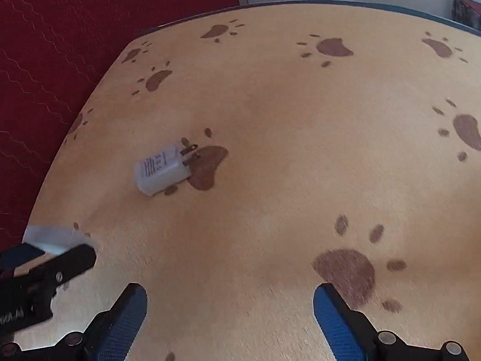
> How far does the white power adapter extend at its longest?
56 millimetres
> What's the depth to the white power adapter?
199 millimetres
